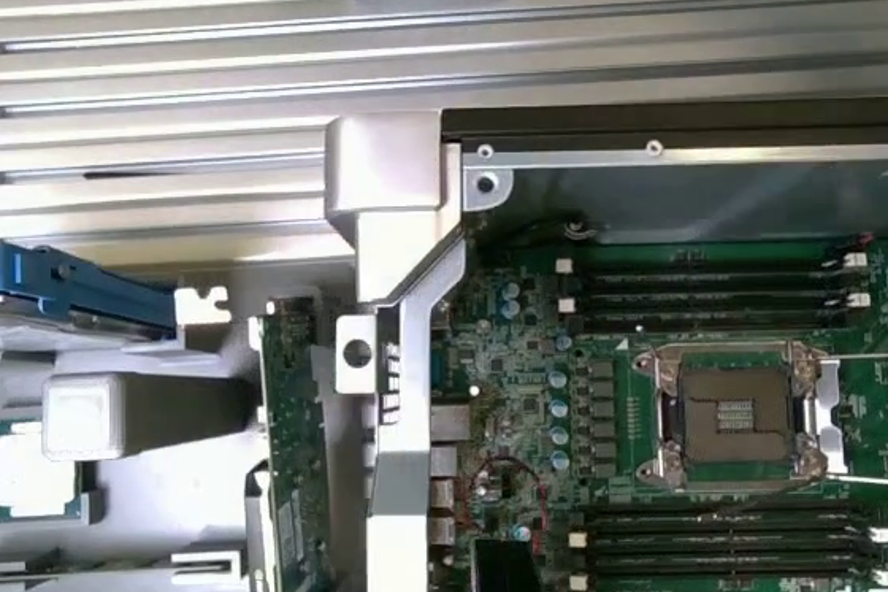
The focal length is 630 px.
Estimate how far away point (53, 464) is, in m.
0.328
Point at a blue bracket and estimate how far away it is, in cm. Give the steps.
Location: (56, 280)
Opposite edges: (56, 318), (73, 258)
Apparent span = √((73 − 56)² + (318 − 258)²) = 62 px
Real span ≈ 2.3 cm
Distance from the camera = focal length × real span / apparent span = 630 × 2.3 / 62 = 23.4 cm
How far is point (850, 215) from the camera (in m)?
0.284
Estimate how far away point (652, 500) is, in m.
0.322
